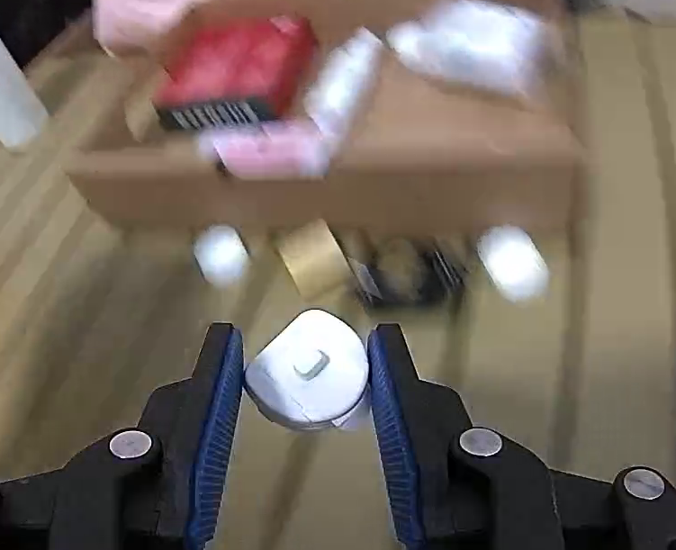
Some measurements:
The camera sees the spot at [246, 211] at a depth of thirty-one centimetres.
Relative to the camera, the spot at [374, 68] sits at a depth of thirty-nine centimetres.
The range from the camera to the spot at [643, 449] is twenty-one centimetres.
